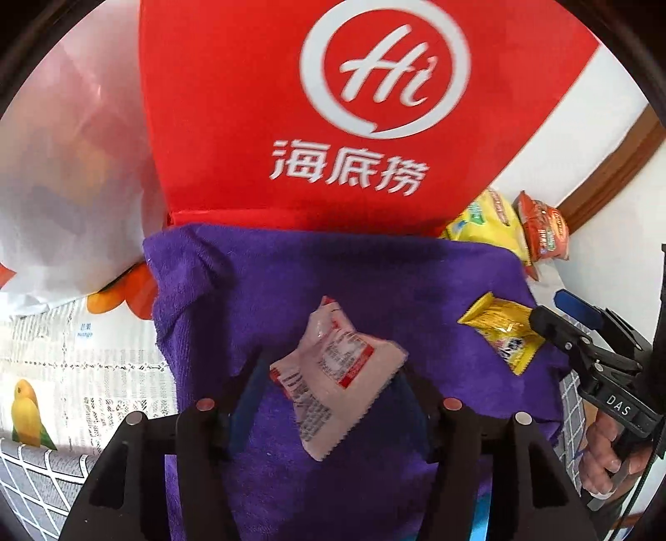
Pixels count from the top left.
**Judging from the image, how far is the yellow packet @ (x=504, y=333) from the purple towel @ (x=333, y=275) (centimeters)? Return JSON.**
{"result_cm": 16.2}

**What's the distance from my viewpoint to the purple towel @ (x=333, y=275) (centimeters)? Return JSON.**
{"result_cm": 18.9}

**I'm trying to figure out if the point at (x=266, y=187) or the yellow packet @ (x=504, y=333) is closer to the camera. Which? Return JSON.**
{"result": "point at (x=266, y=187)"}

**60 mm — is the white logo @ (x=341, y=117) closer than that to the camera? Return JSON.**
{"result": false}

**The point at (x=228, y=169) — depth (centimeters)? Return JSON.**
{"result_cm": 12.2}

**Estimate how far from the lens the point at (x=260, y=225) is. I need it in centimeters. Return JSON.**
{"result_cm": 16.6}

